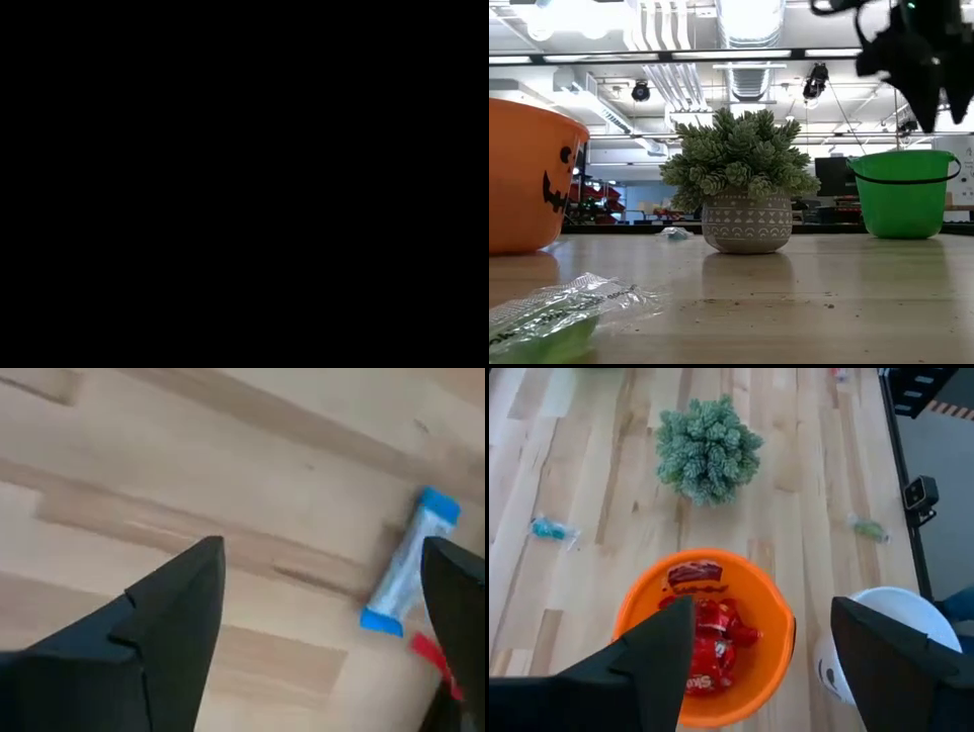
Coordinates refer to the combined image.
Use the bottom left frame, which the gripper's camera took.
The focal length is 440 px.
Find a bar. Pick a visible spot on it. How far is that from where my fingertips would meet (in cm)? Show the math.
Where the fingertips would meet: pixel (336, 562), depth ~ 10.9 cm
Bar: pixel (403, 567), depth ~ 26.6 cm
Ahead = object depth - fingertip depth = 26.6 - 10.9 = 15.7 cm
Right of the fingertips ~ 5.6 cm
Down from the fingertips ~ 3.0 cm
Straight-line distance = sqrt(ahead**2 + right**2 + down**2) = sqrt(15.7**2 + 5.6**2 + 3.0**2) = 16.9 cm
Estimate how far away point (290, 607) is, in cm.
26.3
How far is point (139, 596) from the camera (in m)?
0.074
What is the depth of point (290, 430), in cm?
24.1
